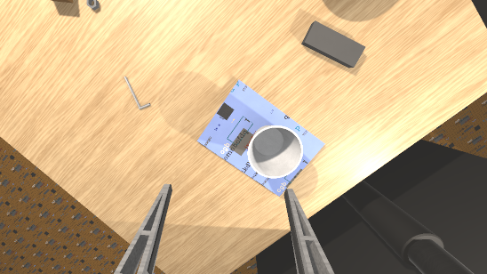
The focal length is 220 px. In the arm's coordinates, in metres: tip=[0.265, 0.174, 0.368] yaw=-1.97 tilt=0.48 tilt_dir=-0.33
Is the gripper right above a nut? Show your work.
Nut: at (90, 1)
Spot straight below the gripper: (234, 114)
Offset right in the image ≈ -0.256 m
Offset up in the image ≈ 0.179 m
Image right, in the arm's axes = (cos(yaw), sin(yaw)) = (cos(-1.97), sin(-1.97)) = (-0.389, -0.921)
Image up, in the arm's axes = (-sin(yaw), cos(yaw)) = (0.921, -0.389)
Move = offset right × image right + offset up × image up = -0.256 × (-0.389, -0.921) + 0.179 × (0.921, -0.389) = (0.264, 0.166) m
Goal = tip + move = (0.265, 0.174) + (0.264, 0.166) = (0.529, 0.340) m
Length of the move = √(0.264² + 0.166²) = 0.312 m
Lined up (within 0.02 m)? 0.312 ≥ 0.02, so no
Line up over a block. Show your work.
Block: at (333, 44)
Spot straight below the gripper: (234, 114)
Offset right in the image ≈ 0.161 m
Offset up in the image ≈ 0.127 m
Image right, in the arm's axes = (cos(yaw), sin(yaw)) = (cos(-1.97), sin(-1.97)) = (-0.389, -0.921)
Image up, in the arm's axes = (-sin(yaw), cos(yaw)) = (0.921, -0.389)
Move = offset right × image right + offset up × image up = 0.161 × (-0.389, -0.921) + 0.127 × (0.921, -0.389) = (0.054, -0.198) m
Goal = tip + move = (0.265, 0.174) + (0.054, -0.198) = (0.319, -0.024) m
Length of the move = √(0.054² + (-0.198)²) = 0.205 m
Lined up already (within 0.02 m)? 0.205 ≥ 0.02, so no
